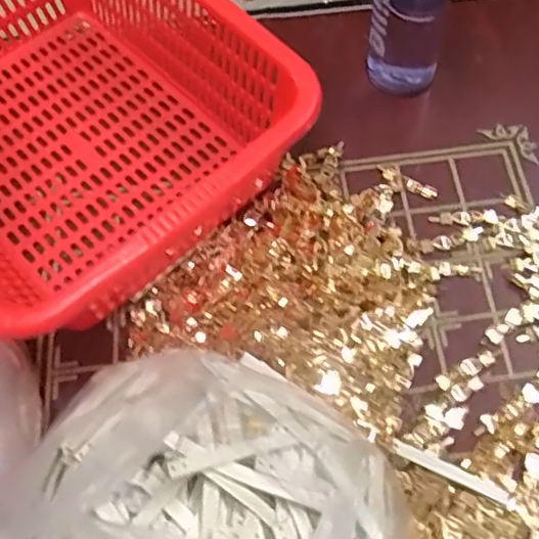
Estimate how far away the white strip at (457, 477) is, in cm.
46.7
